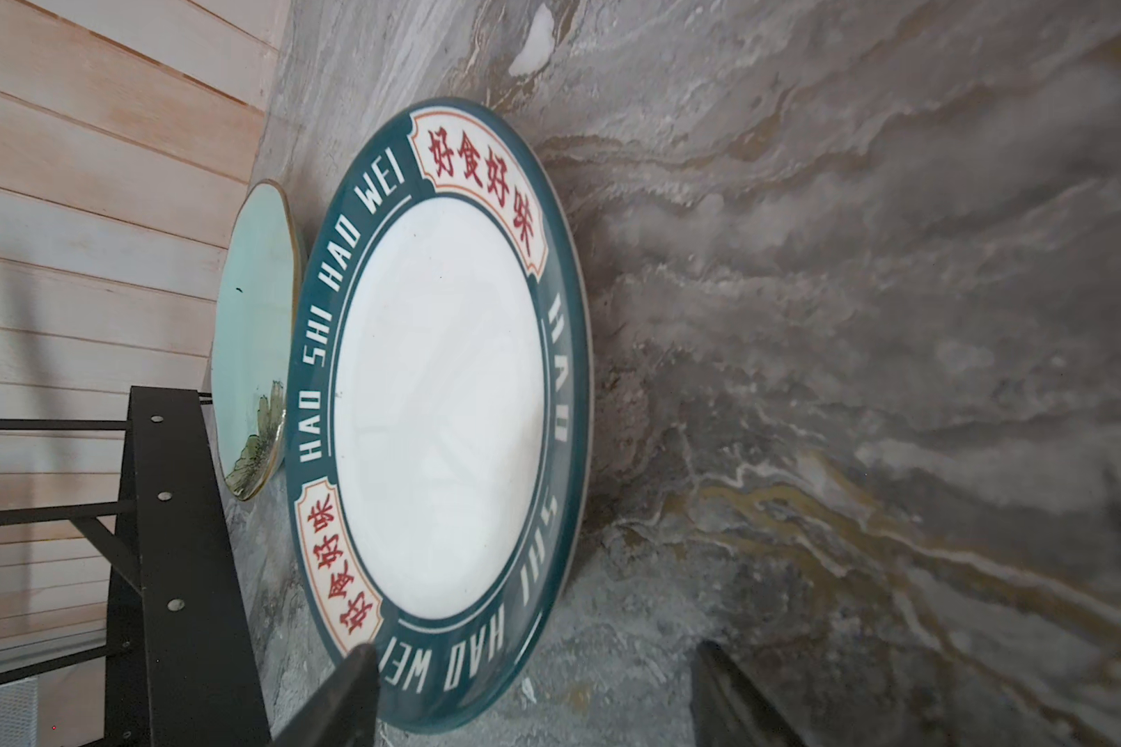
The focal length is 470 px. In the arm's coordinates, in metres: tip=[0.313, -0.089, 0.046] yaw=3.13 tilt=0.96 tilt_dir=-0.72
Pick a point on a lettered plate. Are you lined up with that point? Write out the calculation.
Lettered plate: pixel (442, 365)
Where the gripper would land if it went straight down: (630, 623)
Error right in the picture ≈ -0.079 m
Error up in the picture ≈ 0.072 m
Picture right, in the arm's axes = (cos(yaw), sin(yaw)) = (cos(3.13), sin(3.13)) = (-1.000, 0.012)
Picture up, in the arm's axes = (-sin(yaw), cos(yaw)) = (-0.012, -1.000)
Move = error right * picture right + error up * picture up = -0.079 * (-1.000, 0.012) + 0.072 * (-0.012, -1.000) = (0.078, -0.073) m
Goal = tip + move = (0.313, -0.089) + (0.078, -0.073) = (0.391, -0.162) m
Distance to move = sqrt(0.078^2 + (-0.073)^2) = 0.107 m
Lined up (within 0.02 m)? 0.107 >= 0.02, so no
